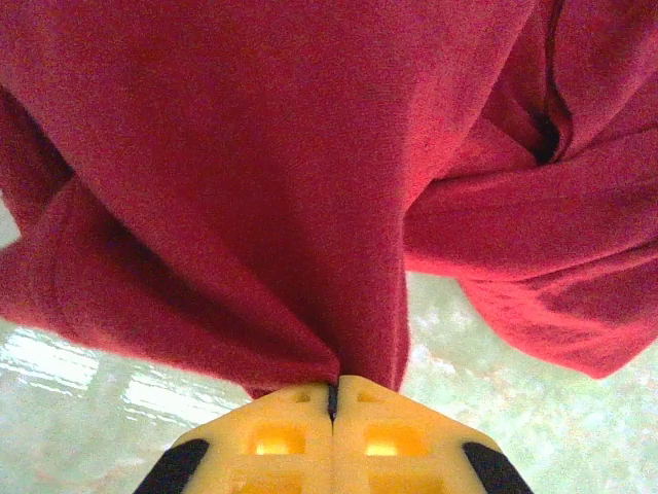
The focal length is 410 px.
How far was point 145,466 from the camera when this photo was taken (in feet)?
0.62

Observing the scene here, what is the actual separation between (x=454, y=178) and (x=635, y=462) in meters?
0.31

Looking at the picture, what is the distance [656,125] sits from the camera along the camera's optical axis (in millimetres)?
251

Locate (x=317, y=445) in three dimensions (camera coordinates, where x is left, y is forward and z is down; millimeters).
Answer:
(2, 63, 31)

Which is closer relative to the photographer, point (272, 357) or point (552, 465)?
point (272, 357)

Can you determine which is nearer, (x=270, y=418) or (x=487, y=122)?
(x=270, y=418)

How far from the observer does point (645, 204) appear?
244 millimetres

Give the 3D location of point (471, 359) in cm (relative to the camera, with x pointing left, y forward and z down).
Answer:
(-8.9, 25.1, 7.0)

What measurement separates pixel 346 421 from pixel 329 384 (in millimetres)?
16

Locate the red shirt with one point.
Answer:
[257, 154]

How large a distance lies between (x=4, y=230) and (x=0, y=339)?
4.5 centimetres

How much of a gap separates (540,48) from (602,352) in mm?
194

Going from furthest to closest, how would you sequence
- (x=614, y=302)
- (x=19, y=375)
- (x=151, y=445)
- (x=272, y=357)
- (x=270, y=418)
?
(x=614, y=302)
(x=151, y=445)
(x=19, y=375)
(x=272, y=357)
(x=270, y=418)

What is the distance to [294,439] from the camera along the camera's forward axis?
0.07 meters

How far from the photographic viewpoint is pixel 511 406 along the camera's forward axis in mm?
269

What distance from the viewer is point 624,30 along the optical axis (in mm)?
225

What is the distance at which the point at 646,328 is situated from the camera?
10.14 inches

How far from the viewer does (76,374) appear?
0.17m
